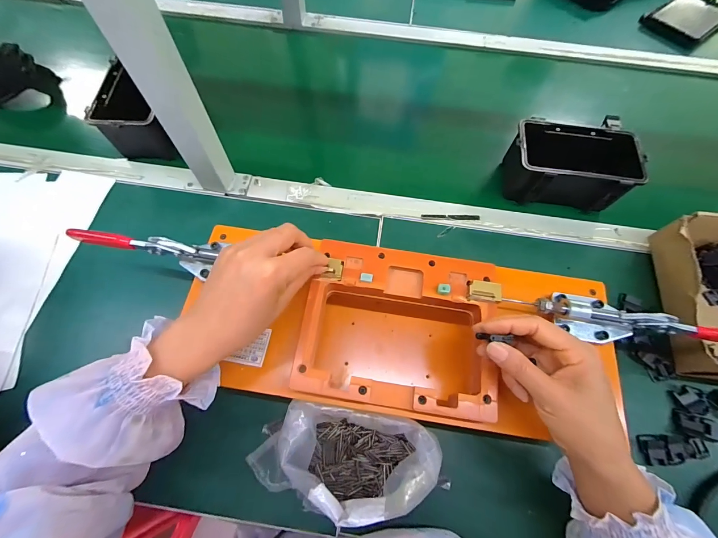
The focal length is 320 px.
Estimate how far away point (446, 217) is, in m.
0.487
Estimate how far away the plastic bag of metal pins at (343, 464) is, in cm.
33.5
